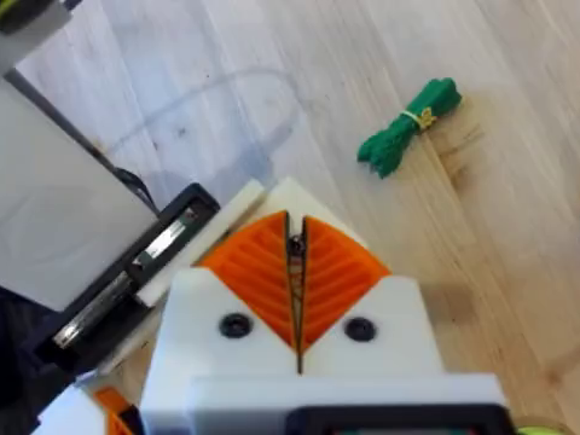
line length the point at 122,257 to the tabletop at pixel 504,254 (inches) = 11.9
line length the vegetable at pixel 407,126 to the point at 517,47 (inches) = 5.2
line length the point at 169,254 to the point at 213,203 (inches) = 1.2
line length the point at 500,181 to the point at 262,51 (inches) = 9.5
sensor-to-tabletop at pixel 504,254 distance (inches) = 14.2
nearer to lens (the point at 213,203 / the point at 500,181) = point at 213,203
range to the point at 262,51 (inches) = 16.0
